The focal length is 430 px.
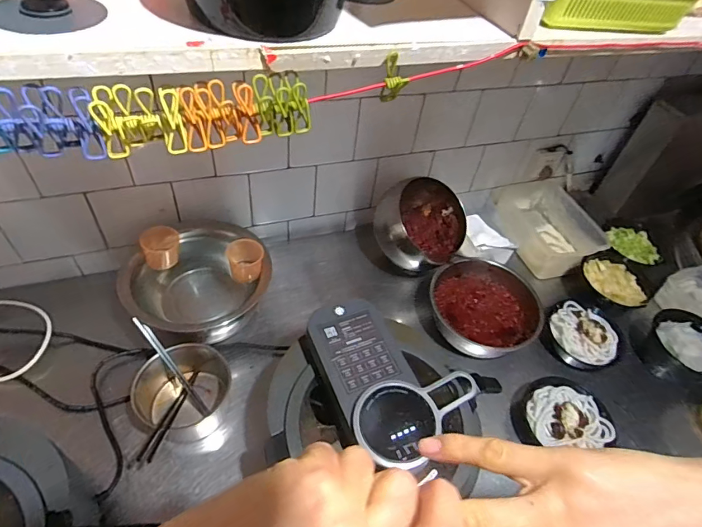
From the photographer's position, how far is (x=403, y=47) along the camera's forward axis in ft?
1.30

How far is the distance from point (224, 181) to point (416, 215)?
0.47 meters

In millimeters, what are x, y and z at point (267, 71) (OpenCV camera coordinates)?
(-71, -163, 368)

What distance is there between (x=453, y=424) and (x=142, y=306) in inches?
23.79

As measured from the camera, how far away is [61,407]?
77.0 centimetres

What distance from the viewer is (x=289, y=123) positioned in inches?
15.77

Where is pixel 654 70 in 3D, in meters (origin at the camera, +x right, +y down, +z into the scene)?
(0.863, -0.548, 1.189)

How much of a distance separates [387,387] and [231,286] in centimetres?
49.7

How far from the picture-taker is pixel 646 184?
1.38m

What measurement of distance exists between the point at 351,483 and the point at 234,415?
664mm

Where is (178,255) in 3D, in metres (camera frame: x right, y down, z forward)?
(-0.344, -0.015, 0.867)

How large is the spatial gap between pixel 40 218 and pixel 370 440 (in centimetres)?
77.3

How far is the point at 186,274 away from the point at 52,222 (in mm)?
273

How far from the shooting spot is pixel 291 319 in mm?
974

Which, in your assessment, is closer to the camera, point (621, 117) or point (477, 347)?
point (477, 347)

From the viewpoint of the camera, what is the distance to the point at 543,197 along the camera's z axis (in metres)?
1.32

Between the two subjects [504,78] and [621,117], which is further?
[621,117]

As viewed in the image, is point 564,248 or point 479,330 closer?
point 479,330

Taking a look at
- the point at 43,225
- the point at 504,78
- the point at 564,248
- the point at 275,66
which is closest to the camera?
the point at 275,66

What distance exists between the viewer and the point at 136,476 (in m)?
0.72

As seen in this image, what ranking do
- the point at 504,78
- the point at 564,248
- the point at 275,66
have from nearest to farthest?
the point at 275,66 < the point at 504,78 < the point at 564,248

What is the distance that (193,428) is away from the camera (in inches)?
30.53

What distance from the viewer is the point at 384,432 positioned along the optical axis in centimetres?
56.3
